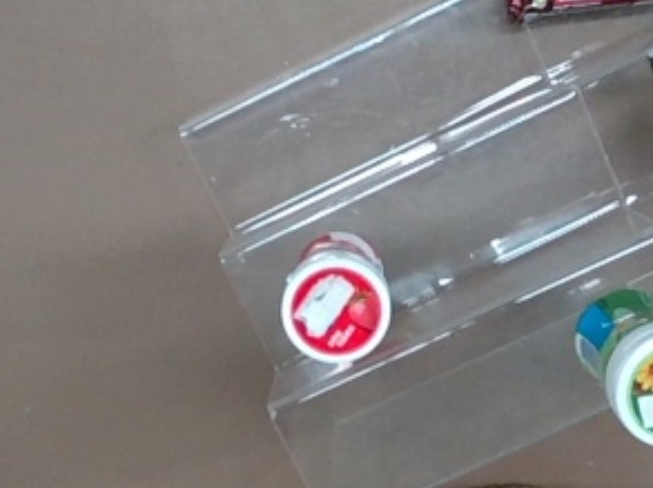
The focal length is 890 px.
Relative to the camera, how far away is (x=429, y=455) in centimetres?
51.4

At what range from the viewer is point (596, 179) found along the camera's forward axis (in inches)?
22.57

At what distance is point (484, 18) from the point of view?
21.69 inches

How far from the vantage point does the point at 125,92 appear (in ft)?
1.881

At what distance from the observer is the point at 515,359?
0.532 m

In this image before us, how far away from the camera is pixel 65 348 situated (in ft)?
2.003

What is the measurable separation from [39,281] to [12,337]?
0.044 meters

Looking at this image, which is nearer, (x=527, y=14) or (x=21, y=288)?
(x=527, y=14)

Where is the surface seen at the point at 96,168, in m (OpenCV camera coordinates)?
(-0.150, -0.050, 0.585)

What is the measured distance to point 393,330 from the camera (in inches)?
21.86

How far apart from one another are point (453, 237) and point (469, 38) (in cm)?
12.9

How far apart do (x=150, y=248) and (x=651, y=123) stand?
339 millimetres

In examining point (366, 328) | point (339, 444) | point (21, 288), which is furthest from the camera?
point (21, 288)

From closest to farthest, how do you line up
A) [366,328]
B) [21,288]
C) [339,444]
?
[366,328]
[339,444]
[21,288]

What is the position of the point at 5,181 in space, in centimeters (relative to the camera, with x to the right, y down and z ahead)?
(-21.0, -4.1, 58.9)

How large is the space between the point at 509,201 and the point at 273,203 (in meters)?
0.155

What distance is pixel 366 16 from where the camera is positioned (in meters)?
0.556

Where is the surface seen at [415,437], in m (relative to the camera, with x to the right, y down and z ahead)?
(0.053, 0.115, 0.526)

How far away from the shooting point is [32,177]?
58.8 cm

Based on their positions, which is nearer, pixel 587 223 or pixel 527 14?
pixel 527 14

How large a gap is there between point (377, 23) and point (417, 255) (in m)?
0.153

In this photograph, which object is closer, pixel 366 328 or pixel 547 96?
pixel 366 328

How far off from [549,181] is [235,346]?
0.783 ft
